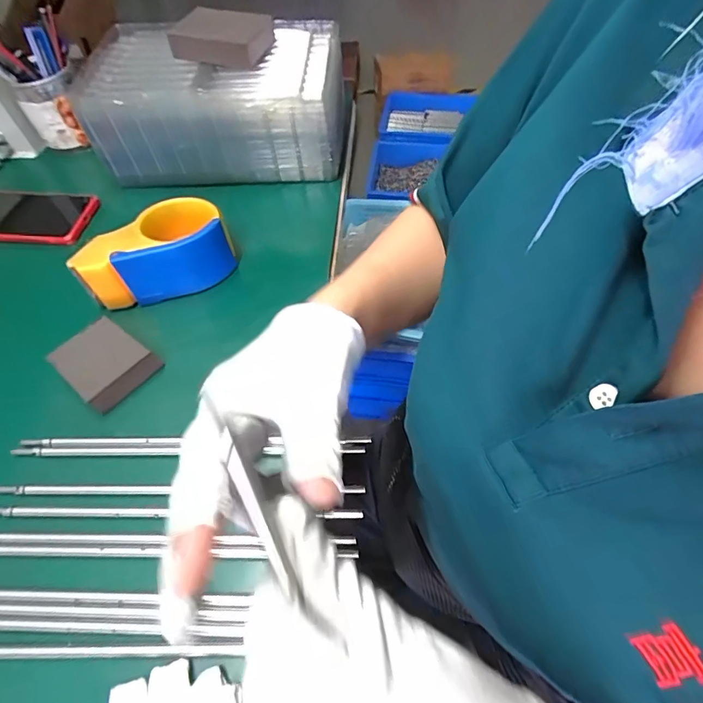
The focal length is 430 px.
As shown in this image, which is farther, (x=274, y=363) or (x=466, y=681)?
(x=274, y=363)

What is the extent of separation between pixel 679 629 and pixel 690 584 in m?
0.015

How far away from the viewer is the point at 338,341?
8.71 inches

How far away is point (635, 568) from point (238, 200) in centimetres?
51.4

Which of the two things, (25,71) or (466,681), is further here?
(25,71)

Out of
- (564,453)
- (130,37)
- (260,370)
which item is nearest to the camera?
(564,453)

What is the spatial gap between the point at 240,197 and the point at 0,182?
1.057ft

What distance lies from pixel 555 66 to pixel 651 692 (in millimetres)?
256

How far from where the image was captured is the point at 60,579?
11.31 inches

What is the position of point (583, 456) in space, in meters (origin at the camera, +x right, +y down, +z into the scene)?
(0.088, 0.040, 0.162)

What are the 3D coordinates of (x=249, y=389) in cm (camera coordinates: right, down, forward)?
(-4.6, 1.7, 19.5)

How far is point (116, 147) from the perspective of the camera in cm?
48.1

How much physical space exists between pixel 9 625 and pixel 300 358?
26.5cm

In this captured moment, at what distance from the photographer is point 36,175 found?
57.4 centimetres

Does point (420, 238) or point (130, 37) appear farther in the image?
point (130, 37)

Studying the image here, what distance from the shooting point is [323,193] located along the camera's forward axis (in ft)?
1.692

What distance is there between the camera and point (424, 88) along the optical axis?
70.02 inches

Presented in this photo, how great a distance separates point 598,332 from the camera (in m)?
0.168

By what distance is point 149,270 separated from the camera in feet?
1.289

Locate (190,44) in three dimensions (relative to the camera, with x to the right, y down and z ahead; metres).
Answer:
(-0.168, -0.320, 0.446)

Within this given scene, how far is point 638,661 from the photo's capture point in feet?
0.486

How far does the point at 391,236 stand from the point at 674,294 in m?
0.219

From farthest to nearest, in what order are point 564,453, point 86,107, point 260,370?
point 86,107 > point 260,370 > point 564,453
